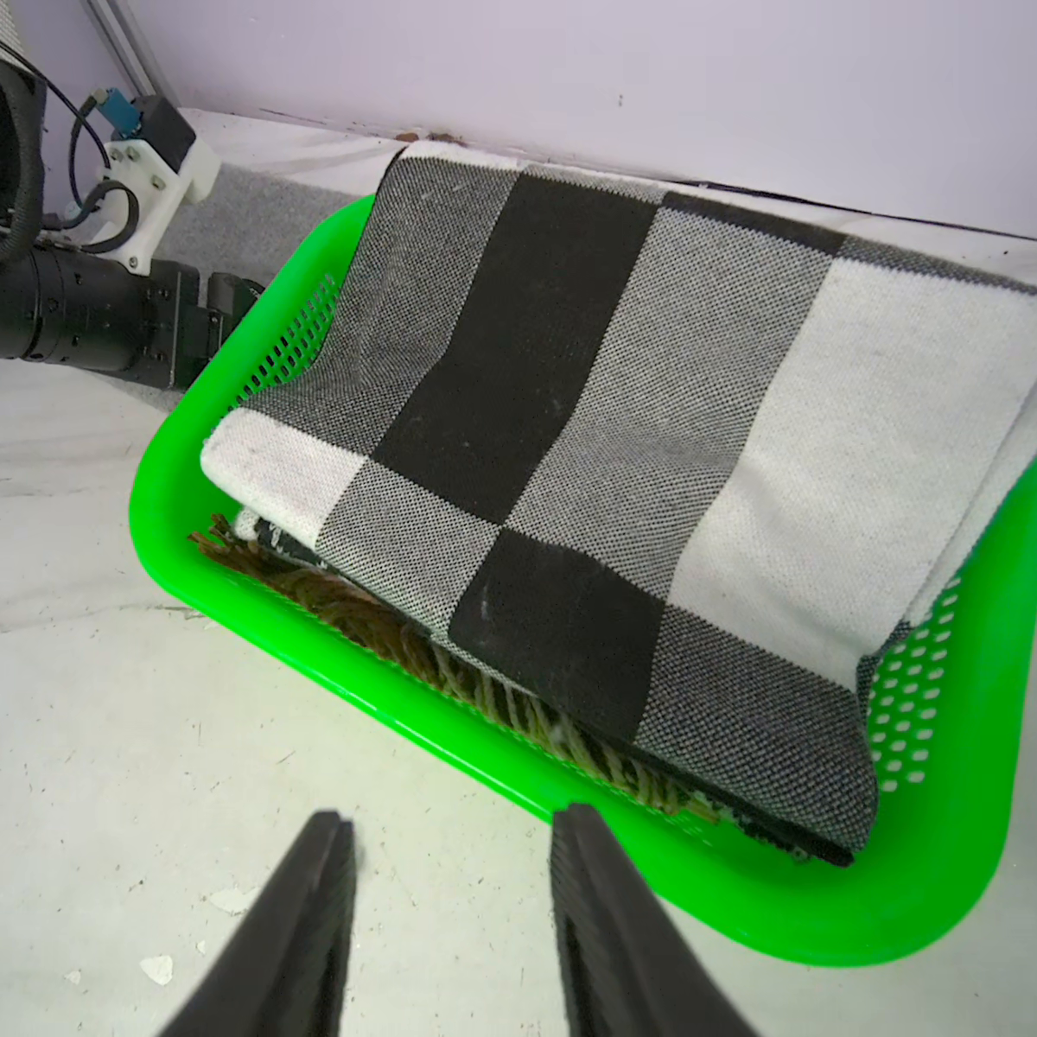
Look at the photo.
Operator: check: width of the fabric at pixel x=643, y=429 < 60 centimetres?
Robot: Yes
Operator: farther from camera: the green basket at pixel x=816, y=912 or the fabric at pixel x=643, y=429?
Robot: The fabric
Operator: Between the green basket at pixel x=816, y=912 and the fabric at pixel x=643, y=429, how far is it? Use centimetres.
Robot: 17.9 centimetres
